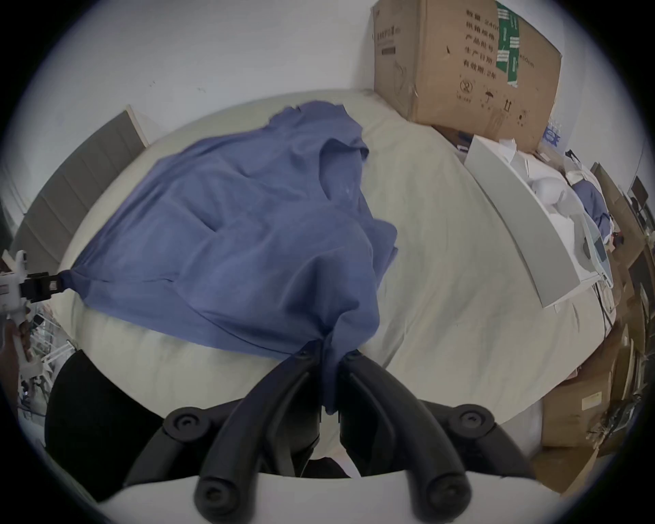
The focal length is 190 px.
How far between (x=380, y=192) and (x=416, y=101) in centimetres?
38.4

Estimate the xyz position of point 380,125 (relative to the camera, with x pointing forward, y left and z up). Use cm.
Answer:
(36.2, -12.2, 31.3)

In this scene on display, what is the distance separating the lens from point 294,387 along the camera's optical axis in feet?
0.214

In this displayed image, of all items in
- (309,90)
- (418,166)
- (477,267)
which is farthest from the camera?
(309,90)

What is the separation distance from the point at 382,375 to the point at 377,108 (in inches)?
25.77

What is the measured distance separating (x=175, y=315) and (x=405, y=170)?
1.116 ft

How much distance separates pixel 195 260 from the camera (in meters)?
0.170

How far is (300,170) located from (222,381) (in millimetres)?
251

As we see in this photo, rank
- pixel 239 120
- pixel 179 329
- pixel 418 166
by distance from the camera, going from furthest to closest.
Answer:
pixel 239 120, pixel 418 166, pixel 179 329

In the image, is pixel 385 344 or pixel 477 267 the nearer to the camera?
pixel 385 344

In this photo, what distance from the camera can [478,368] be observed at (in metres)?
0.112

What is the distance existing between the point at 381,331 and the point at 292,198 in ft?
0.553

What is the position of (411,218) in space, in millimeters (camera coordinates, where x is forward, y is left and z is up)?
(200, -94, 49)

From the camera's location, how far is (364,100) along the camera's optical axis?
53.6 centimetres

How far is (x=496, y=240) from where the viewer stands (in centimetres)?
17.9

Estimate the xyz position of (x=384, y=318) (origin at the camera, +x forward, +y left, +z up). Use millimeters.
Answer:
(145, -45, -45)

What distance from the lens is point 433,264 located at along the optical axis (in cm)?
16.8

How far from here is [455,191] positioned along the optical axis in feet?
0.745

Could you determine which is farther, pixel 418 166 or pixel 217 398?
pixel 418 166

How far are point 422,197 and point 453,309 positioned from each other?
146 millimetres

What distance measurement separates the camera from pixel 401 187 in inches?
9.05

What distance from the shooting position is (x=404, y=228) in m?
0.194

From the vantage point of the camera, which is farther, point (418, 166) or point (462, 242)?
point (418, 166)
